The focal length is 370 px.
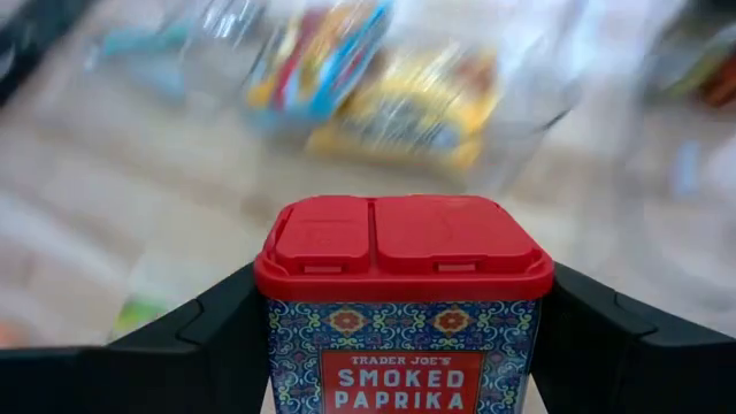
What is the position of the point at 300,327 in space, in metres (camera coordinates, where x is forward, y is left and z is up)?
(0.080, 0.014, -0.026)

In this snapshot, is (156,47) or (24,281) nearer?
(24,281)

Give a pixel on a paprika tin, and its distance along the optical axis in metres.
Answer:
(401, 301), 0.077 metres

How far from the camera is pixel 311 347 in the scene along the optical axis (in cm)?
8.2

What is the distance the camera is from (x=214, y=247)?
12.36 inches

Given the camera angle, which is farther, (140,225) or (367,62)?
(140,225)

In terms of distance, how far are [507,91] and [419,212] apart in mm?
272

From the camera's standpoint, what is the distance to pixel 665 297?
0.801 ft

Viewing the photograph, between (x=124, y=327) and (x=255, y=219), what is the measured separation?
12.1 centimetres

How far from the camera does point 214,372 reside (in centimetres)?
6.3

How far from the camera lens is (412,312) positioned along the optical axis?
0.256ft

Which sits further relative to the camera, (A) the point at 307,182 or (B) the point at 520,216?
(A) the point at 307,182

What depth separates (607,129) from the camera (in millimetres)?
296

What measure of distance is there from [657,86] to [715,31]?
0.066 m

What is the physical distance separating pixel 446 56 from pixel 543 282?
0.833 feet

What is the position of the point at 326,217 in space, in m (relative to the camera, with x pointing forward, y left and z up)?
(0.096, 0.010, -0.003)

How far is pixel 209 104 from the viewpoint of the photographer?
37.7 cm

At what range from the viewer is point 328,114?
28.3cm
